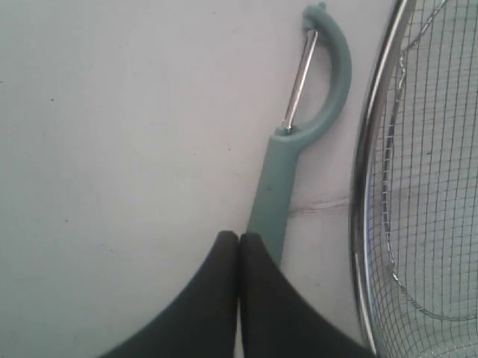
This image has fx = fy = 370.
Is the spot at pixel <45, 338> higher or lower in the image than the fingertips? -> lower
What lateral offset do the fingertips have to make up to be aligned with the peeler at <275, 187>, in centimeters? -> 1.9 to the right
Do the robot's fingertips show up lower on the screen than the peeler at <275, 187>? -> yes
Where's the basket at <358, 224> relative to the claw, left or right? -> right
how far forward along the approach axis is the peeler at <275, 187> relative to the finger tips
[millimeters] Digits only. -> 76
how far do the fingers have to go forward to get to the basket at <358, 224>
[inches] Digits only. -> 1.4
